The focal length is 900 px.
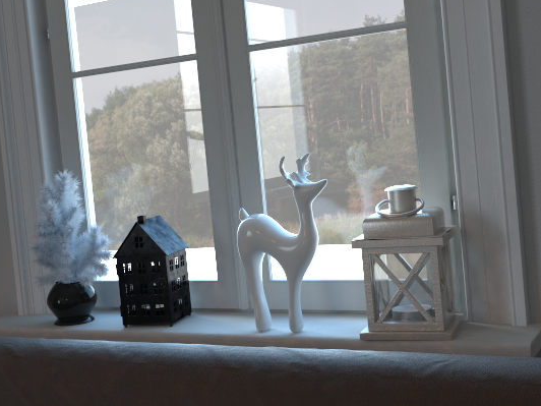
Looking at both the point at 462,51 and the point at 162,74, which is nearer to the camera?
the point at 462,51

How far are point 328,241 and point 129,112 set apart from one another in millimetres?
670

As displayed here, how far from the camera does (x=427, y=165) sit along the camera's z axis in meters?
2.12

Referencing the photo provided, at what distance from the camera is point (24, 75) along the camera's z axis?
2.54 m

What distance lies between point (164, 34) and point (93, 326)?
0.80 meters

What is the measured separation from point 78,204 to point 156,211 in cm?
21

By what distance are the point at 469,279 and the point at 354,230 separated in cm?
31

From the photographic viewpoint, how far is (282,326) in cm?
218

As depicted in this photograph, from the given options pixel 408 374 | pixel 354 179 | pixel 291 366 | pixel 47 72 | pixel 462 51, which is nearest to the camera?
pixel 408 374

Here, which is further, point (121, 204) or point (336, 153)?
point (121, 204)

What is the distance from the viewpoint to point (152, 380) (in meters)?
1.75

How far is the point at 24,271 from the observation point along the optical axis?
2604 mm

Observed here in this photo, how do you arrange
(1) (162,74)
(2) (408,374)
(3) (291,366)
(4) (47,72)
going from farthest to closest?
1. (4) (47,72)
2. (1) (162,74)
3. (3) (291,366)
4. (2) (408,374)

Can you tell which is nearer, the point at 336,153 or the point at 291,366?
the point at 291,366

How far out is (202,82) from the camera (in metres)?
2.36

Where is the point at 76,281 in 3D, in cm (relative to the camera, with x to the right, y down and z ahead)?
(-52, 21, 240)

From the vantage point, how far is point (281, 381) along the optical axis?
1.64 meters

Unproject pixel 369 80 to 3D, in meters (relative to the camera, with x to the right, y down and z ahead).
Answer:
(0.23, -0.29, 2.17)

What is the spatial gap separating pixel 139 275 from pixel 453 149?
0.83 meters

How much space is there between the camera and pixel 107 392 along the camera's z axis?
1.79 m

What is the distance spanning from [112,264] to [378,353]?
3.62 ft

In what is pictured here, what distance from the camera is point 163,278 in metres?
2.26

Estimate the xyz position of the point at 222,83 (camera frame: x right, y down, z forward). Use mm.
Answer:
(-125, -307, 2318)
